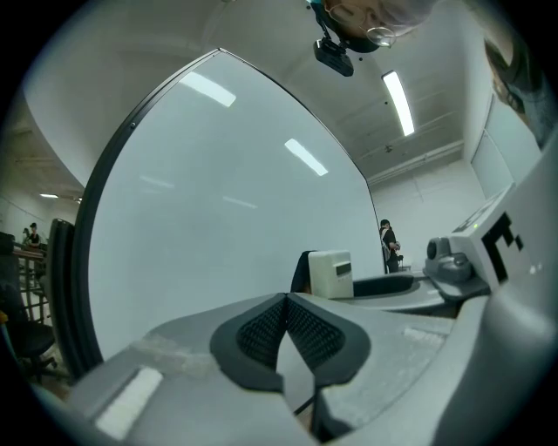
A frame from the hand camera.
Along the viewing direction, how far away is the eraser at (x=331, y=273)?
11 centimeters

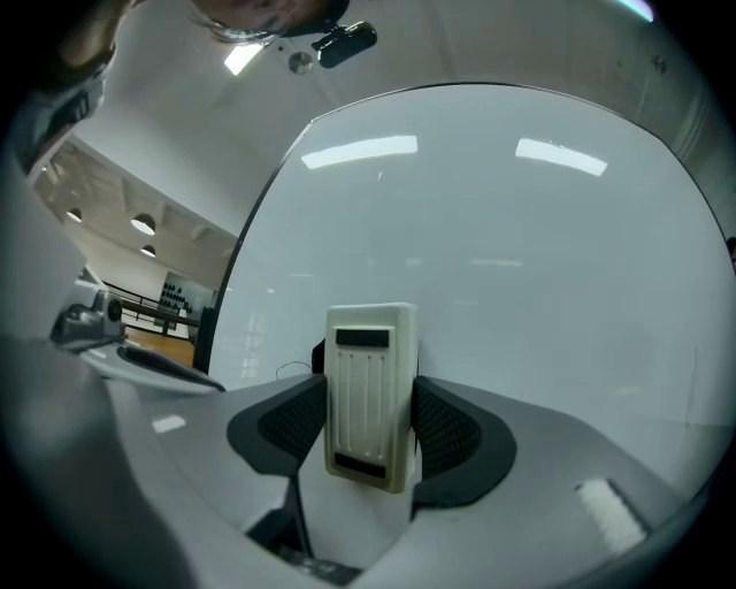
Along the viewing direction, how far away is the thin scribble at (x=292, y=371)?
14 centimeters

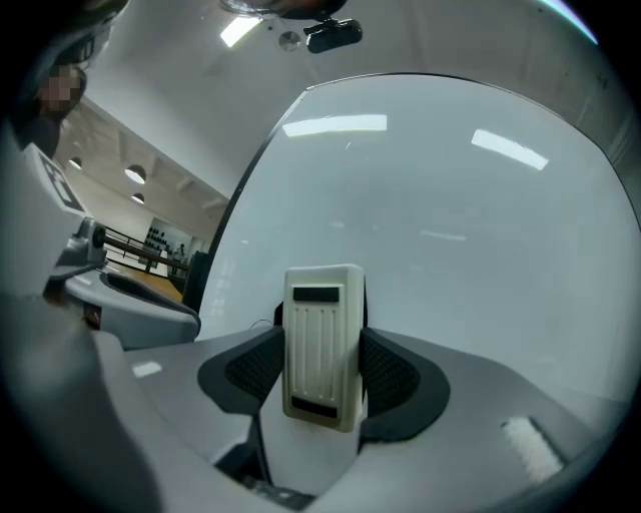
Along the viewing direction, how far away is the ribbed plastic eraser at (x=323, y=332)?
8 centimeters

